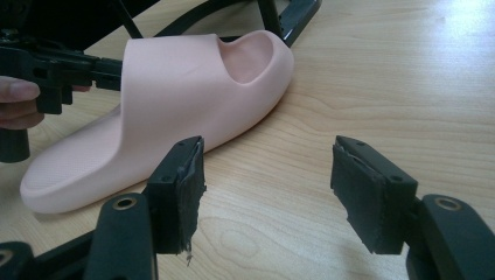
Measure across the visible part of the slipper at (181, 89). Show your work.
Actual size ≈ 23.3 cm
Opposite edges: (41, 153), (283, 43)
Size in the image = √((283 - 41)² + (153 - 43)²) = 266 px
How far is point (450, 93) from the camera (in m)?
0.171
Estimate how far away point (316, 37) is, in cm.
28.0
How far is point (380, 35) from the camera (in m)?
0.245
